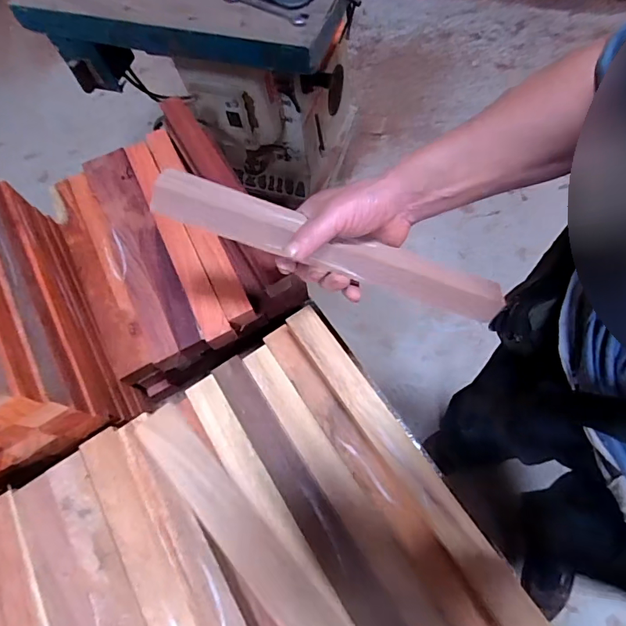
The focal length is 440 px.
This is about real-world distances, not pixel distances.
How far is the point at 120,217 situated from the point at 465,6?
6.701ft

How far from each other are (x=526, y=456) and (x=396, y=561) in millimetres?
441

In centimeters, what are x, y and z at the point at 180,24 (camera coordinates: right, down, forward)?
(-23.7, -52.2, 76.0)

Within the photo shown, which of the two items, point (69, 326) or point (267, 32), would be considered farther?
point (267, 32)

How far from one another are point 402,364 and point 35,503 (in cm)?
102.9

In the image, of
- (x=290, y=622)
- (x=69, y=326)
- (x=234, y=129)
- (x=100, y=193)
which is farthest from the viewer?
(x=234, y=129)

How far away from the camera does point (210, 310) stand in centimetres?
50.5

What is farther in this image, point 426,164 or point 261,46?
point 261,46

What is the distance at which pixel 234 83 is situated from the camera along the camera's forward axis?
1035 millimetres

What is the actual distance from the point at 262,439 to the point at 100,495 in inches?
5.33

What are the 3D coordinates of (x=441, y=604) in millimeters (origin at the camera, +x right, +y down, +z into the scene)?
(108, 239, 383)

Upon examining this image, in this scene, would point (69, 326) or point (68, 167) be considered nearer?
point (69, 326)

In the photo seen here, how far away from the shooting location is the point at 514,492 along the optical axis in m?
1.119

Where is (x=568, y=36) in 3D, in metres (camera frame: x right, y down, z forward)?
(1.051, -1.143, 1.665)

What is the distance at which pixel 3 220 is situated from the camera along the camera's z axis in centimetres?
48.2

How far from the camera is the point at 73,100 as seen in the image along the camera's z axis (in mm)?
1716

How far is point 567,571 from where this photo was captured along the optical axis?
1.062 metres

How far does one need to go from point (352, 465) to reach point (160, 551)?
0.171 m

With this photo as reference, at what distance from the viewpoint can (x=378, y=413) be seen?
0.413 metres

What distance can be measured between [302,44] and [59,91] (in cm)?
142.5

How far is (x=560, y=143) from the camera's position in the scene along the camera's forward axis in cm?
35.4

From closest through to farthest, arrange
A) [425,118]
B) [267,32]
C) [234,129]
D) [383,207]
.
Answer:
1. [383,207]
2. [267,32]
3. [234,129]
4. [425,118]

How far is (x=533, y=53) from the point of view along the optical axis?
1.751 m
